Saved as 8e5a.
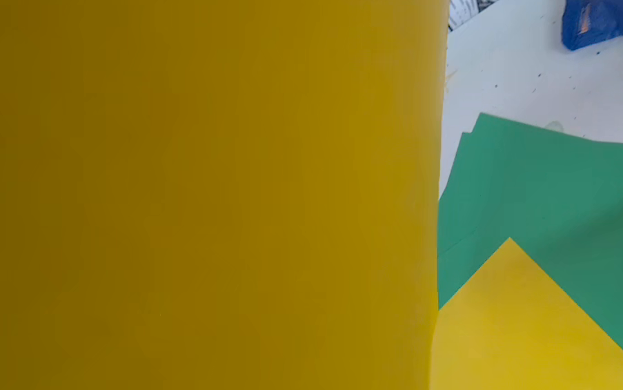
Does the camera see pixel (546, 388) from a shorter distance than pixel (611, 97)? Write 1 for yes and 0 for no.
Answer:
1
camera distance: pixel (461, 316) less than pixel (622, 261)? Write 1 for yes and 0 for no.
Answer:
0
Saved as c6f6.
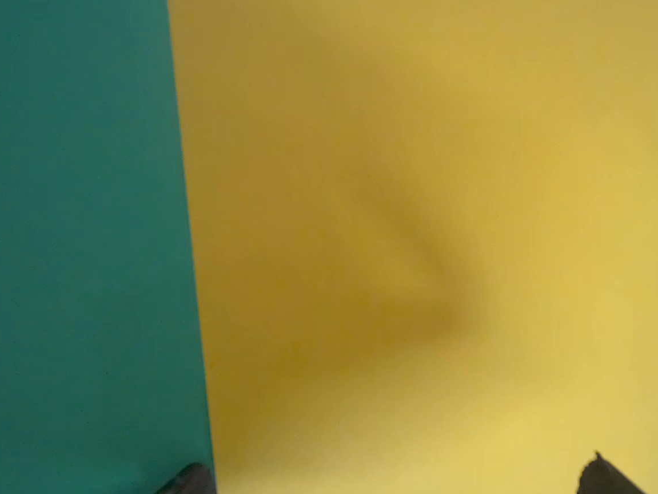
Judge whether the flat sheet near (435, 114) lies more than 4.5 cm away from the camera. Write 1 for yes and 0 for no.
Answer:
1
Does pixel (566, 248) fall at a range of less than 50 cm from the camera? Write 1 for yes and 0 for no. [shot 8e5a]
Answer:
1
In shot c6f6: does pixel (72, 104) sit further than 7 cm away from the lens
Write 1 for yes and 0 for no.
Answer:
1
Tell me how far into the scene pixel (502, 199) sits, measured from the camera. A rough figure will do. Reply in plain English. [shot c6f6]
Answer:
Looks like 12 cm.
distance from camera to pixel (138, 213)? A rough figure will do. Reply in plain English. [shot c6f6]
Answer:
Approximately 10 cm.
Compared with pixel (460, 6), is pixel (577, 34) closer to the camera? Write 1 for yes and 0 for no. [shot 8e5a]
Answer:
1
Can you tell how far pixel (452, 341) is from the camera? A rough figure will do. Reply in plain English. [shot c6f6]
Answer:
Around 12 cm.
